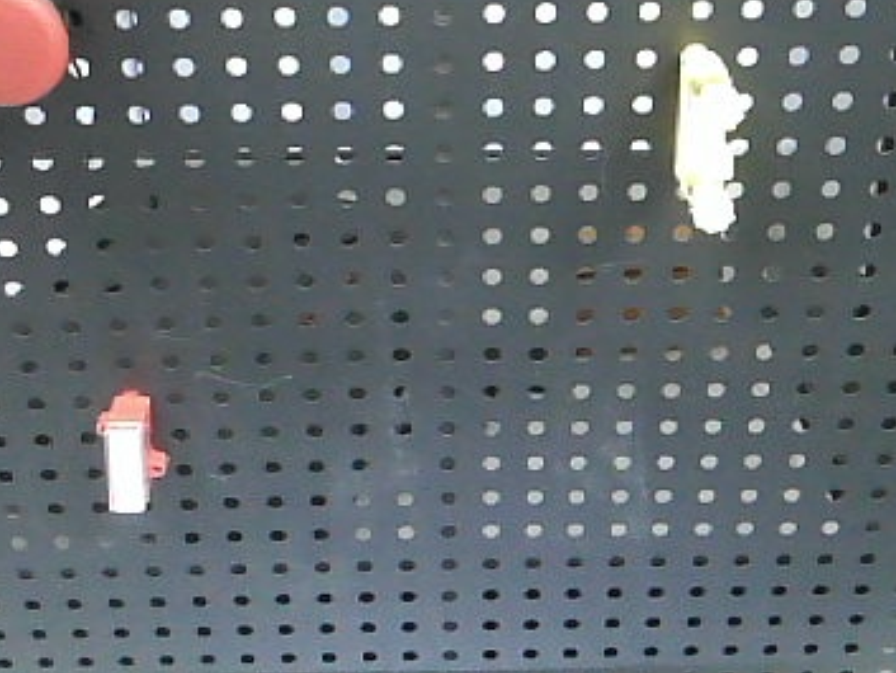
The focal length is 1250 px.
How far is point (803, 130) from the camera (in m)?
0.40
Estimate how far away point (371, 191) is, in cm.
40.6
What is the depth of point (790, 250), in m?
0.42
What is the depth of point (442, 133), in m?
0.40
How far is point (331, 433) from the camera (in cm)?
44.7
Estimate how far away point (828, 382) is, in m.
0.44
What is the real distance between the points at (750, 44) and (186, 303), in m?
0.20
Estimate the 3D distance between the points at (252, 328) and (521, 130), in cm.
11.6
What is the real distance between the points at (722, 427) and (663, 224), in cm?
8.7
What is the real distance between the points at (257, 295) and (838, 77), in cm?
20.2
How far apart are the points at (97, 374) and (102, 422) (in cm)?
2.0
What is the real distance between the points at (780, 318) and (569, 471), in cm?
9.5
